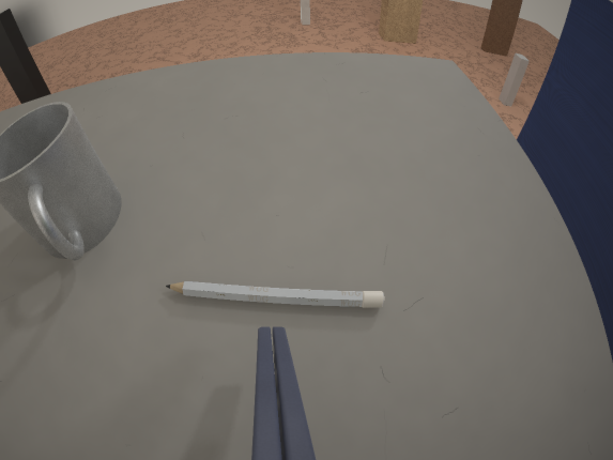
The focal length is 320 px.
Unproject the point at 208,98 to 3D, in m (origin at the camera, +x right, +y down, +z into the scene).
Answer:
(-0.109, -0.151, 0.334)

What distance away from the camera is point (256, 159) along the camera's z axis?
0.904ft

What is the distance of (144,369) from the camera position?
17.0 centimetres

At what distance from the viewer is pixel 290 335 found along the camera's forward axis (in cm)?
19.0

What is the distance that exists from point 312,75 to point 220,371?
0.34 meters

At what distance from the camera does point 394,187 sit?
0.26m

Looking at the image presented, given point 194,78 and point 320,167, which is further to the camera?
point 194,78

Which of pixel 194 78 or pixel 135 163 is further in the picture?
pixel 194 78

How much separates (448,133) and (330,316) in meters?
0.23

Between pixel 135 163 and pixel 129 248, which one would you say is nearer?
pixel 129 248

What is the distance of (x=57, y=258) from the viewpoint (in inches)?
8.24

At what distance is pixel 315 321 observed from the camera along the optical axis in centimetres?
19.6

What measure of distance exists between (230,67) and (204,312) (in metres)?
0.33

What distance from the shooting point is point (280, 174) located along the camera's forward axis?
0.27 metres

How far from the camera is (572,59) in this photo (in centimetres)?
36.1

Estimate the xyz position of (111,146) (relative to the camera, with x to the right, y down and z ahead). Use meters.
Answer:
(-0.205, -0.091, 0.289)

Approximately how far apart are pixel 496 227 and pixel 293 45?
246.5 cm

